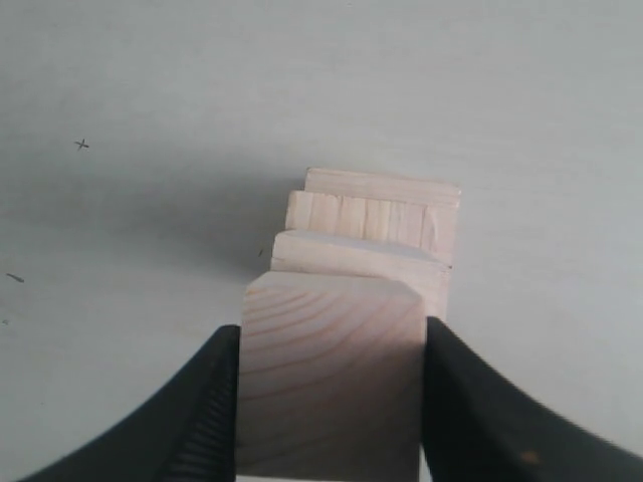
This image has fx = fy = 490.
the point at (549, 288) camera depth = 12.7 inches
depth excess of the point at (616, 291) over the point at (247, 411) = 8.5 inches
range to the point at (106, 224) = 13.6 inches
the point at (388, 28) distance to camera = 13.0 inches
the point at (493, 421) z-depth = 3.0 inches
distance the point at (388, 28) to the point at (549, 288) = 7.8 inches
